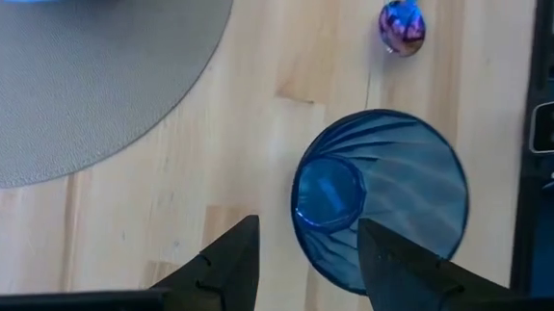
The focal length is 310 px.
Question: offset fingertips→the point located at (402, 24), gripper frame, all three axes
In cm, please. A rough figure will do.
Answer: 8 to the right / 8 up / 18 forward

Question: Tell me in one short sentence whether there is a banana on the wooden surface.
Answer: No, there is no banana on the wooden surface.

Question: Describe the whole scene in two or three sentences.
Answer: A translucent blue cup with swirled ridges is on a light wooden surface, with black gripper fingers at the bottom of the view. A rounded gray mat fills the upper left, and a shiny object with a purple and blue sheen is near the top. Part of a dark object runs along the right edge.

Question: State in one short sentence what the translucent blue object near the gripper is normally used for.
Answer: It is normally used for holding a drink.

